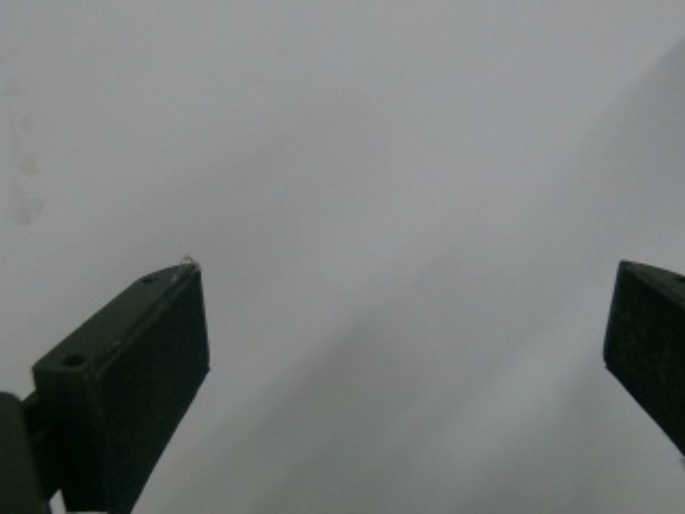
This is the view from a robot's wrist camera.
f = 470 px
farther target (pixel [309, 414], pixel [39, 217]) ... Pixel [39, 217].
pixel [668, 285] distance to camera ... 3.2 in.
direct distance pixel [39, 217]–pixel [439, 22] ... 7.3 in.
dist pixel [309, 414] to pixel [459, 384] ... 1.8 in.
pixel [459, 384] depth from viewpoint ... 5.5 in.
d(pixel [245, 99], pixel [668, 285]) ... 6.6 in.
